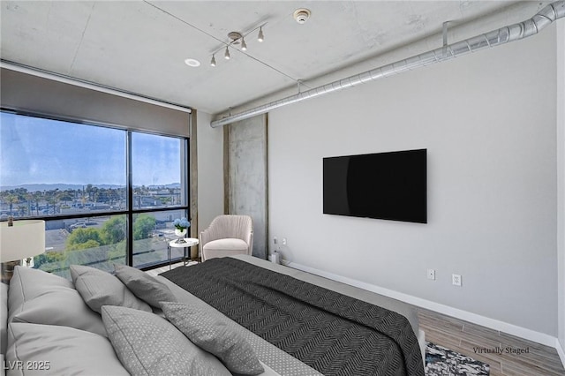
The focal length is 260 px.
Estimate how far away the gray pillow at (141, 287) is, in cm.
159.8
